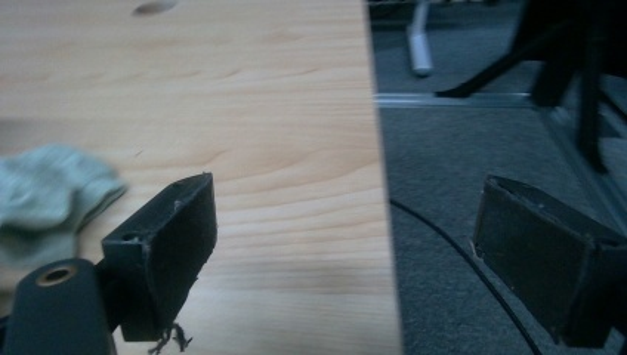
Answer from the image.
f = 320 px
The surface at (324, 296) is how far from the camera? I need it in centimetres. Approximately 12.8 centimetres.
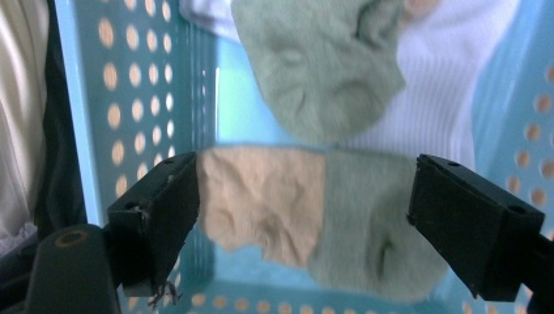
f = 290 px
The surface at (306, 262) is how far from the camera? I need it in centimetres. Approximately 19.8 centimetres.
